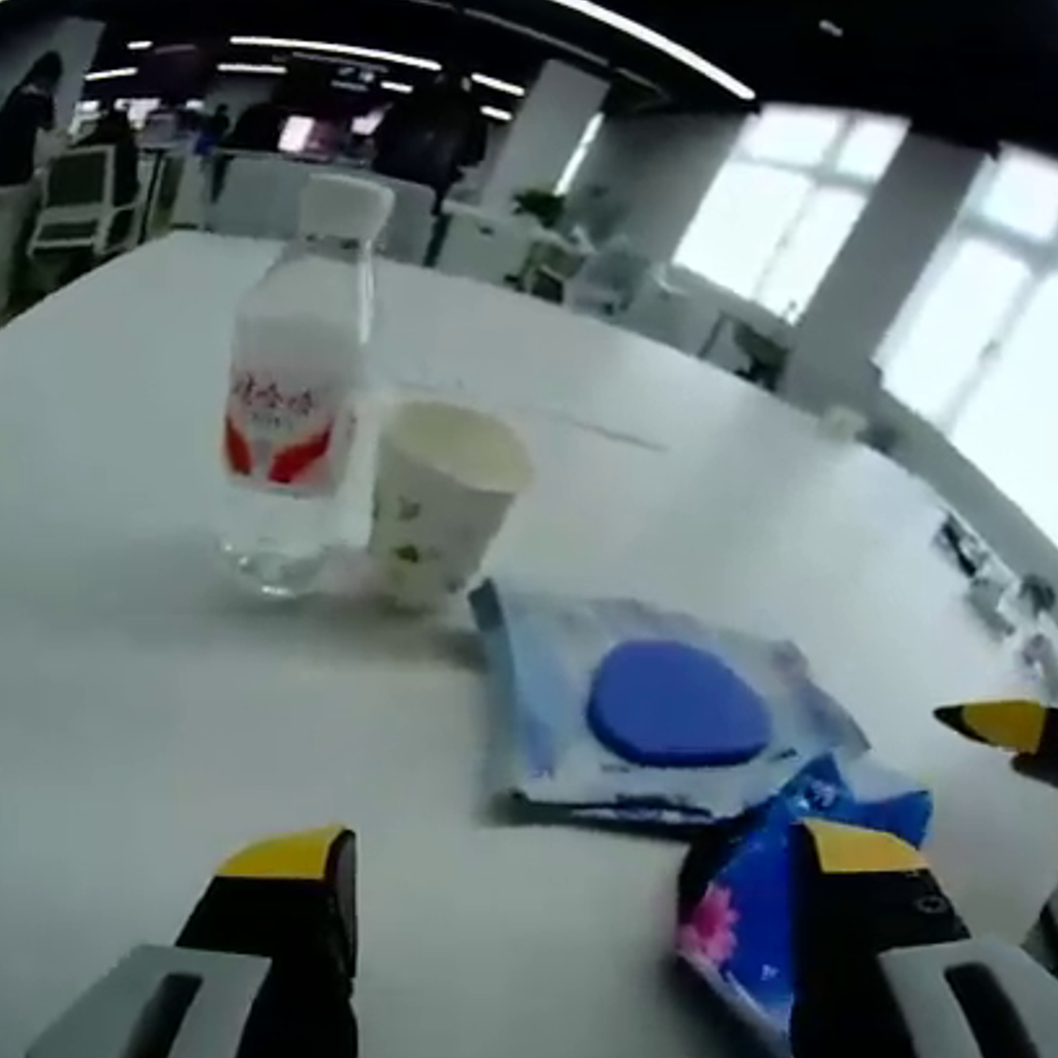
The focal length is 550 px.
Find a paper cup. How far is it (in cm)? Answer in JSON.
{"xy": [423, 512], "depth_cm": 21.7}
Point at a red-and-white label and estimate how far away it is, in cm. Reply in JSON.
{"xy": [283, 421], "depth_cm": 17.1}
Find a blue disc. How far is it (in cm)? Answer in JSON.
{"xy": [670, 706], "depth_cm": 26.2}
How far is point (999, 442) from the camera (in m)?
1.794
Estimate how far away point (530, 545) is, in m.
0.338
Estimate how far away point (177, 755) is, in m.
0.158
